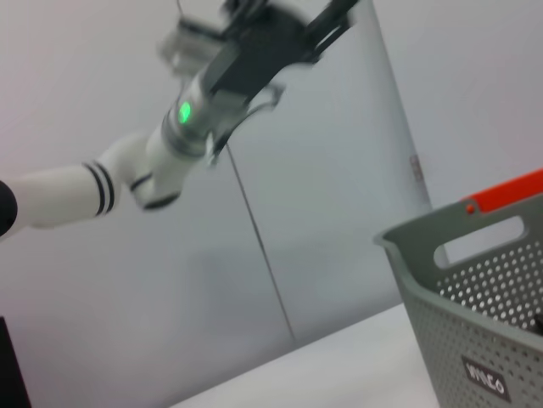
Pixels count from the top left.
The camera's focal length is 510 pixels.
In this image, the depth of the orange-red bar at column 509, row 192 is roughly 591 mm.
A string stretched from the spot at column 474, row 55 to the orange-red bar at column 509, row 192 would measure 273 mm.
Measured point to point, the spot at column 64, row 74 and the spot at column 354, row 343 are 580 mm apart.
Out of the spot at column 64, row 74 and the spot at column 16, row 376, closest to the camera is the spot at column 16, row 376.
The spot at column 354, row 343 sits 766 mm from the camera.
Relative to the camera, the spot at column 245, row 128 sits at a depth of 817 mm.
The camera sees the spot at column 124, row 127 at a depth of 778 mm.
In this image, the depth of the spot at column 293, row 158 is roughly 838 mm.
